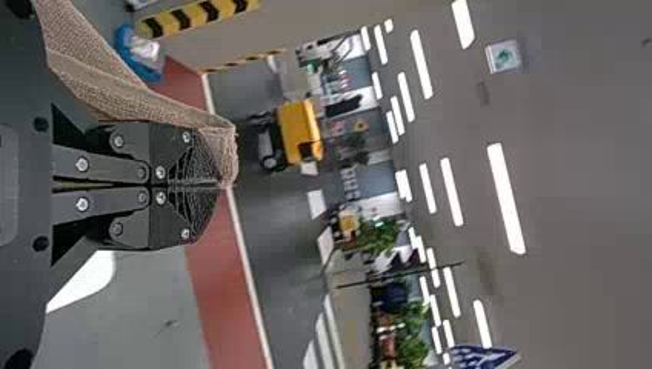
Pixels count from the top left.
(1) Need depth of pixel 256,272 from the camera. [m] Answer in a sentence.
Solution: The camera is separated from pixel 256,272 by 3.168 m.
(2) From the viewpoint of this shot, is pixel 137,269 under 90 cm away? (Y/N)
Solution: N
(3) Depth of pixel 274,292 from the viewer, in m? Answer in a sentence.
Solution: Seen from the camera, pixel 274,292 lies at a depth of 3.535 m.
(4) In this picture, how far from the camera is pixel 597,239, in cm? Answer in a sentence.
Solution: From the viewpoint of this photo, pixel 597,239 is 236.7 cm away.
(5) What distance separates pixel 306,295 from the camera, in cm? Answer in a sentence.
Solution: The range from the camera to pixel 306,295 is 474.5 cm.
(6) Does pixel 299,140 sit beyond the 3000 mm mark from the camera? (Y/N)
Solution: Y
